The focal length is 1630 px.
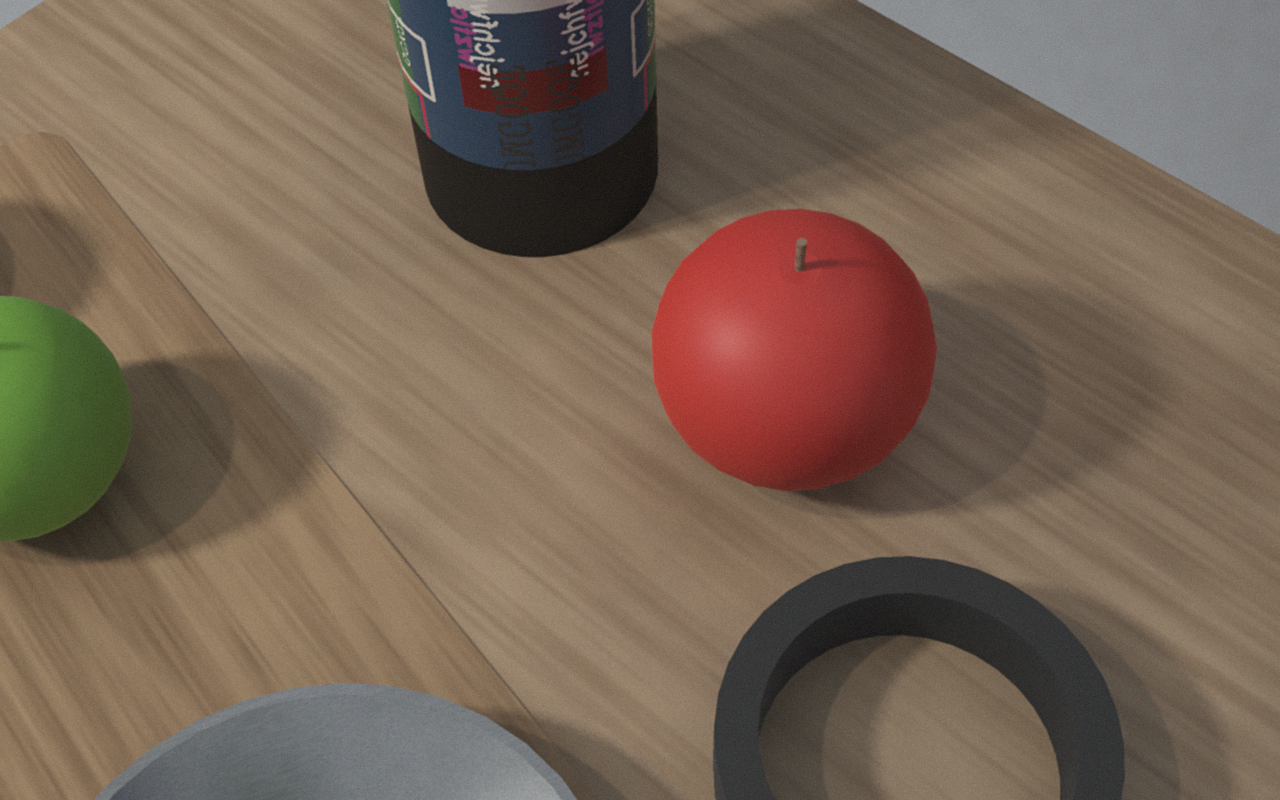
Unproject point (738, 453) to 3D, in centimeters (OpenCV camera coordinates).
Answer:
(2.5, 1.4, 41.9)

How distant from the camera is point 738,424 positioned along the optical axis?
412 millimetres

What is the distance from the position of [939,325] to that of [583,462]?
0.115 metres

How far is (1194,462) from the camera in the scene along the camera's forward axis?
0.458 m

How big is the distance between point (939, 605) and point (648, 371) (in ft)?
0.382

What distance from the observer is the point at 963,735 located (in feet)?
1.359

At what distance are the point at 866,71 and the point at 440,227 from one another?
15.3 centimetres

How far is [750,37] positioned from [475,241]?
0.415 ft

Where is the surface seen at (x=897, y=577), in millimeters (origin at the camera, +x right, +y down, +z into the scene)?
(65, 45, 413)

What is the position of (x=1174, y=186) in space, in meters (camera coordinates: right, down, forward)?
(0.169, -0.067, 0.515)

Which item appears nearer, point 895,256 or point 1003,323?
point 895,256

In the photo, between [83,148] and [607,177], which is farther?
[83,148]

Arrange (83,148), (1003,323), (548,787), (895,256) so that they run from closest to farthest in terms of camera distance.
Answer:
(548,787)
(895,256)
(1003,323)
(83,148)

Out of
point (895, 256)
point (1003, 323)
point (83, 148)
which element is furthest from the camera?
point (83, 148)

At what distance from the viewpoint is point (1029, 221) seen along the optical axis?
0.509 meters

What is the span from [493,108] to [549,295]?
0.067 m

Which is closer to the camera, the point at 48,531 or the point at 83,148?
the point at 48,531

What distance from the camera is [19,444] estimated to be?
41.1cm

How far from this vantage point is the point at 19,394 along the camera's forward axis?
41.1cm

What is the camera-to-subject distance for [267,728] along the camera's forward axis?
0.397 m

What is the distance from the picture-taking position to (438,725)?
0.395 metres

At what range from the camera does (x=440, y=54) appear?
443mm

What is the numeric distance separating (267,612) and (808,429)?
0.154m
